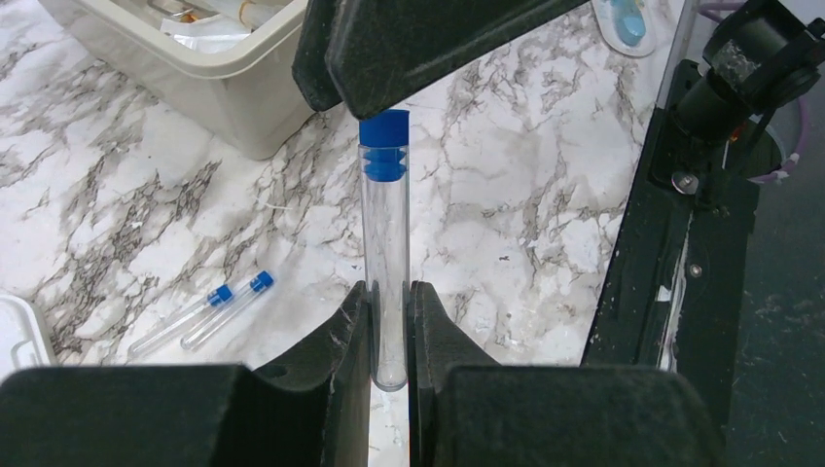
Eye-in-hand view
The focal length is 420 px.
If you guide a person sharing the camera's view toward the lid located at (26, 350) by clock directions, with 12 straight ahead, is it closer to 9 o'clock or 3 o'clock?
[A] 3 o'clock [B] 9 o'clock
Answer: [B] 9 o'clock
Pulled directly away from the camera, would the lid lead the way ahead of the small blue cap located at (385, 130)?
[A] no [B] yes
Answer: [B] yes
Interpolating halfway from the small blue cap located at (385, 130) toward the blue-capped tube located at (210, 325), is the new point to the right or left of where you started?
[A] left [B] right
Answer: [A] left
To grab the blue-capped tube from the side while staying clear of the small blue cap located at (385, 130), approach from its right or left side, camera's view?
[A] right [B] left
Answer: [B] left
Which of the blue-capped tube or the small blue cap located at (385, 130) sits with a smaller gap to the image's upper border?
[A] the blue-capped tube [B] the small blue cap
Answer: [B] the small blue cap
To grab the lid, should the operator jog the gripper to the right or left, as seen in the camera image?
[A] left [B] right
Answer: [A] left
